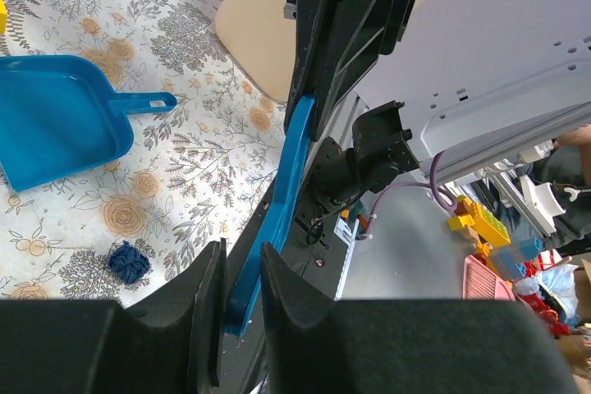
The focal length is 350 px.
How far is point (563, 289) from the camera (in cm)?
292.9
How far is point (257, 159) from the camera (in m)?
0.474
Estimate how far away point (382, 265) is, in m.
0.550
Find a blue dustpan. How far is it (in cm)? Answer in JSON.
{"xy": [52, 111], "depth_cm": 32.4}
